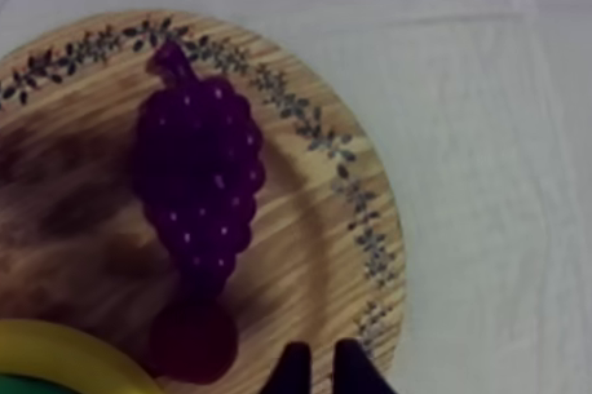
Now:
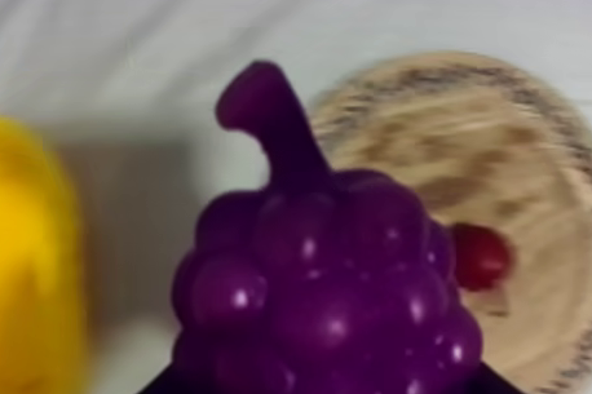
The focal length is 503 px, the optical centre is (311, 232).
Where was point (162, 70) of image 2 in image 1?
out of view
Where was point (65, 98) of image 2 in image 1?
out of view
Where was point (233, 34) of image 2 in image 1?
out of view
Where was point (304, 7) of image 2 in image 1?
out of view
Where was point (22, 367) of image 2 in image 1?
out of view
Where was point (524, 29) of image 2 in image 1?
out of view
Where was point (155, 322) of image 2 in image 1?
out of view
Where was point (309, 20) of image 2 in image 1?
out of view
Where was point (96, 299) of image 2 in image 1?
out of view
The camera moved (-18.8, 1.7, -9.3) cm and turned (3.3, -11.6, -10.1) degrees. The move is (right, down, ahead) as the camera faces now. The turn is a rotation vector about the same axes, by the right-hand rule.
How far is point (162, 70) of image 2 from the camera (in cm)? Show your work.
In image 1: out of view, so can't triangulate
Depth ≈ 39.0 cm
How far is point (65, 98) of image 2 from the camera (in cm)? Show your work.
In image 1: out of view, so can't triangulate
Depth ≈ 38.3 cm
